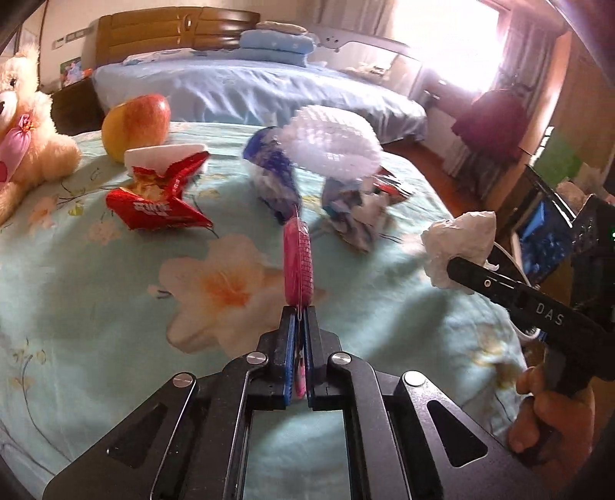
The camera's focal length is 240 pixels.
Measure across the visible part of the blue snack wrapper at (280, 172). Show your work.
Physical span ≈ 3.8 cm
Edge pixels: (254, 184), (295, 166)
Span in pixels = sqrt((295 - 254)^2 + (184 - 166)^2) = 45 px
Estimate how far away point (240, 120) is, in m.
0.399
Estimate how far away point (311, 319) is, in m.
0.101
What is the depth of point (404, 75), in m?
1.333
